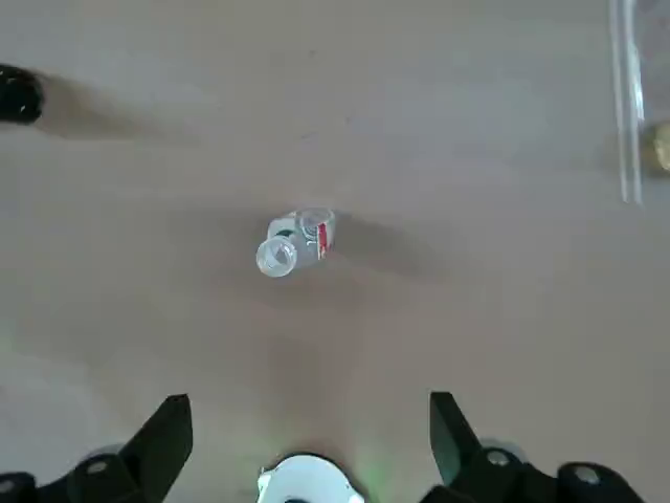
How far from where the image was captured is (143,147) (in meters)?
0.62

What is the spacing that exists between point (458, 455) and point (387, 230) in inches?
19.28

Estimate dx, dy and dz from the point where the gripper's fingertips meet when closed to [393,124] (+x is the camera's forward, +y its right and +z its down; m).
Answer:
(0.397, 0.086, -0.231)

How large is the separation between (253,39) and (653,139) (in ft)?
1.76

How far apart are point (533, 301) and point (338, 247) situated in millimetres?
288

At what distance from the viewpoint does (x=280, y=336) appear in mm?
657

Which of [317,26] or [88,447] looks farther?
[88,447]

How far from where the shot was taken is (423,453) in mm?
659

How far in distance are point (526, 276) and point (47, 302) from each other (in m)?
0.80

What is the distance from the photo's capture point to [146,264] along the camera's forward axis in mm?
671

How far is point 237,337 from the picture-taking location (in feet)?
2.20

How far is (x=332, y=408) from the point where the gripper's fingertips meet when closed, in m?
0.55

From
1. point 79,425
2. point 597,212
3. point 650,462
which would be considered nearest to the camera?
point 597,212

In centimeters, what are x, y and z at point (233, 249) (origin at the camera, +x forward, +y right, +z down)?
(63.7, -16.1, -0.5)

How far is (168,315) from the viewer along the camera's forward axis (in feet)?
2.25

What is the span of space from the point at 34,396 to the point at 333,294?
2.100ft

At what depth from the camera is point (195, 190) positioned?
24.62 inches

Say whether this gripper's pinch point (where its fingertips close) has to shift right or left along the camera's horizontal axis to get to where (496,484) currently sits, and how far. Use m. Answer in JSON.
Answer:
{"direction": "right", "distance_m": 0.043}

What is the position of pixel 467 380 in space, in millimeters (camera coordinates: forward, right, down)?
(617, 200, 195)

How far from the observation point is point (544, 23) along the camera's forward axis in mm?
494

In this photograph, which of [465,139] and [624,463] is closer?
[465,139]

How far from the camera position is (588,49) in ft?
1.61

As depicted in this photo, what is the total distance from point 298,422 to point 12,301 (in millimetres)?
570

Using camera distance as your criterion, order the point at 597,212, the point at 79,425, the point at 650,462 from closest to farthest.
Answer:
1. the point at 597,212
2. the point at 650,462
3. the point at 79,425

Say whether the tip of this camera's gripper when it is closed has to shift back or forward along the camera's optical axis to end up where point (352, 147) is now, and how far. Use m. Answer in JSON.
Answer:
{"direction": "forward", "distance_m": 0.413}

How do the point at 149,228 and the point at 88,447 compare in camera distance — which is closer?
the point at 149,228

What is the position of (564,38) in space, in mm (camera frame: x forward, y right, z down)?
(494, 281, -264)
